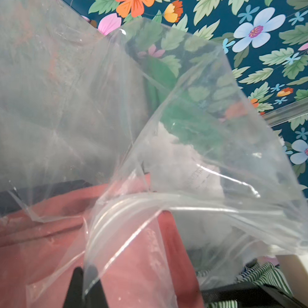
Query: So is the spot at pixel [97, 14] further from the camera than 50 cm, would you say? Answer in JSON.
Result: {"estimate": false}
